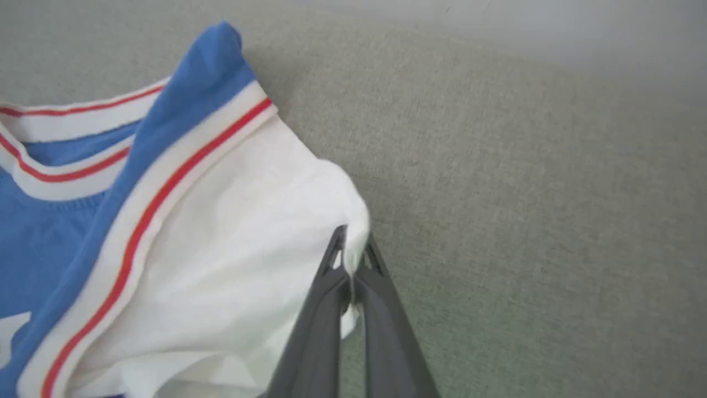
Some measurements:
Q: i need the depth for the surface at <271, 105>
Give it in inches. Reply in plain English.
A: The distance between the lens and the surface at <271, 105> is 6.1 inches.
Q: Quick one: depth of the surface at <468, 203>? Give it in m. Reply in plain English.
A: The distance from the camera to the surface at <468, 203> is 0.127 meters.
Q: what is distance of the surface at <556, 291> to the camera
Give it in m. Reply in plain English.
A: Relative to the camera, the surface at <556, 291> sits at a depth of 0.113 meters.
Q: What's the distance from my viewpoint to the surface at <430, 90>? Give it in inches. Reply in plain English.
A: The depth of the surface at <430, 90> is 5.9 inches.
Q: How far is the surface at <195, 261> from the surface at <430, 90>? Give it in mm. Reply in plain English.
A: As the crow flies, the surface at <195, 261> to the surface at <430, 90> is 150 millimeters.
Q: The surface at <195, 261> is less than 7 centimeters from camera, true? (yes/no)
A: no
